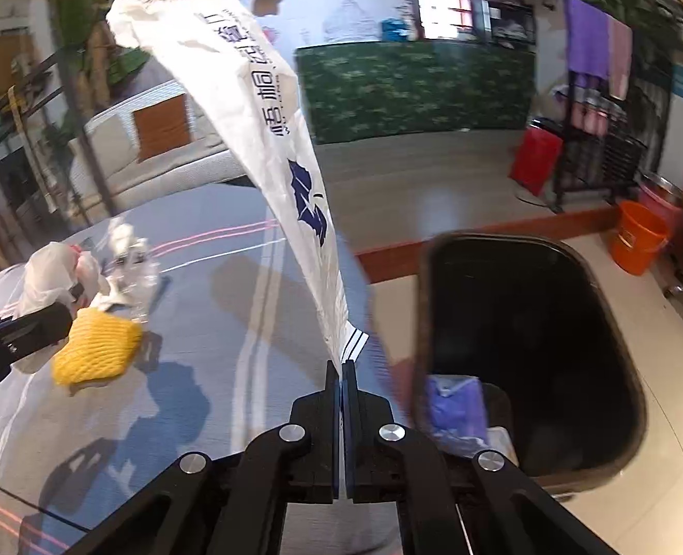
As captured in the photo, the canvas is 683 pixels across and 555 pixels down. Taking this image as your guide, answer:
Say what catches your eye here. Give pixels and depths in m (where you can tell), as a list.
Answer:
- bin (546, 350): 0.354 m
- long white printed wrapper (256, 102): 0.081 m
- orange bucket (636, 237)

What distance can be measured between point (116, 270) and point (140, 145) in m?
1.715

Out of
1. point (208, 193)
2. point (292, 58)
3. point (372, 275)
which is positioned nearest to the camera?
point (208, 193)

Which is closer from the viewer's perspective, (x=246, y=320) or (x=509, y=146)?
(x=246, y=320)

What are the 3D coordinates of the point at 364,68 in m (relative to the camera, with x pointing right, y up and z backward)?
(0.153, 1.385, -1.781)

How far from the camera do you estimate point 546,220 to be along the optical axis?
1.150 metres

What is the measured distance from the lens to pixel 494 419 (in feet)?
1.423

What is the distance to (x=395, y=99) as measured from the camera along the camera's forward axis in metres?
1.928

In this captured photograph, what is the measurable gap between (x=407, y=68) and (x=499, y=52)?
791 millimetres

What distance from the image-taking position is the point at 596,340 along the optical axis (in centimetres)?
23.7

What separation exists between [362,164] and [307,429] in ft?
5.844

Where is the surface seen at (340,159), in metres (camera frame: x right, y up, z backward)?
(-0.006, 0.707, -1.823)

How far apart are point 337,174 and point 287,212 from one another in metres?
1.651

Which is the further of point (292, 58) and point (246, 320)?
point (292, 58)

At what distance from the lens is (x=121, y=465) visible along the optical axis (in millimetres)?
142

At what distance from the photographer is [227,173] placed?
4.240ft

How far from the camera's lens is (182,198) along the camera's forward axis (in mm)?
454

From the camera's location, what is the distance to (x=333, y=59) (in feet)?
5.659
